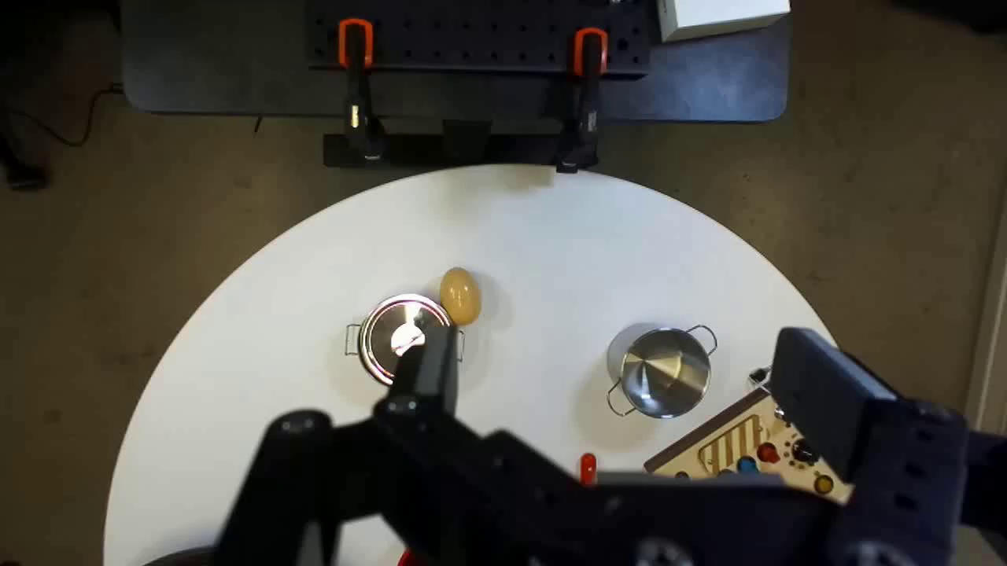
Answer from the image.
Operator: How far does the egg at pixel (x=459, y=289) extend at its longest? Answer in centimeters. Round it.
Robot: 6
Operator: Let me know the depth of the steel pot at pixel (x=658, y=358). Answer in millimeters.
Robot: 600
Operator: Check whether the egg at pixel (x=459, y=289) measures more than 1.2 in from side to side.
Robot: yes
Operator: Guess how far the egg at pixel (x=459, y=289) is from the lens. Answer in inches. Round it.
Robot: 24
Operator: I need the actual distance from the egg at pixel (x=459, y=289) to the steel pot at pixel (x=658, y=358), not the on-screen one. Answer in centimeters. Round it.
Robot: 22
